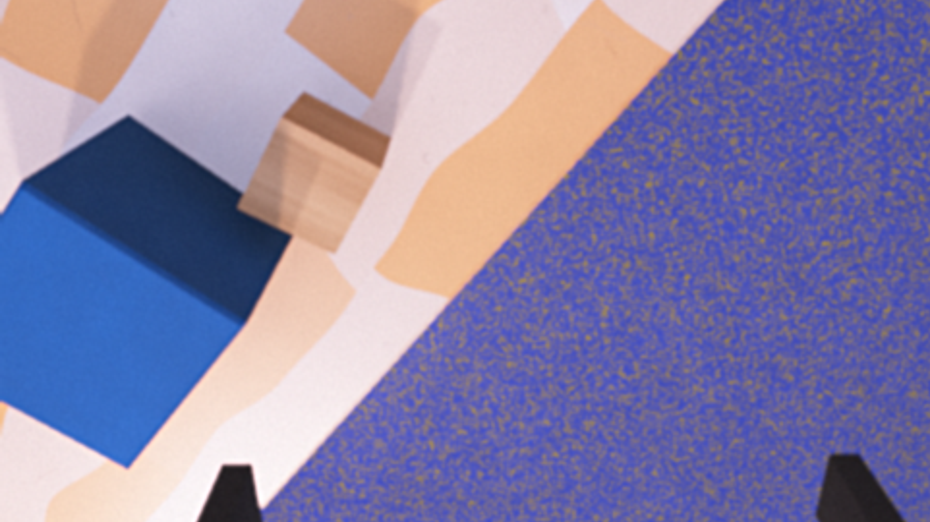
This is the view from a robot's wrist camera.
To aim at the cube seen at (122, 287), where should the TCP go, across and up or down in millimetres? A rough figure will do. Format: JSON Use signs: + is right and up.
=> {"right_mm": -86, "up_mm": 23}
How far forward along the tool axis does the cube seen at (316, 173) sit relative to the gripper's fingertips in millimetres? A rough figure will do. Format: JSON
=> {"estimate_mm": 61}
sideways and vertical correction to aim the gripper at the cube seen at (316, 173) in millimetres? A rough figure will do. Format: JSON Use signs: + is right and up.
=> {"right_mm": -49, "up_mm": 39}
Work out how much the end effector should move sideways and vertically to point at point (424, 163). Use millimetres. A rough figure will do. Format: JSON Count right and up as positive.
=> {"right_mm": -26, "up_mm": 32}
From where this photo was taken, how far away is the cube seen at (122, 287) in millimetres? A rough figure will do. Format: JSON
=> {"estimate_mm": 155}
How far sideways must you move the gripper to be aligned with point (205, 486) in millimetres? A rough figure will do. Format: JSON Use signs: + is right.
=> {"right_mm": -102}
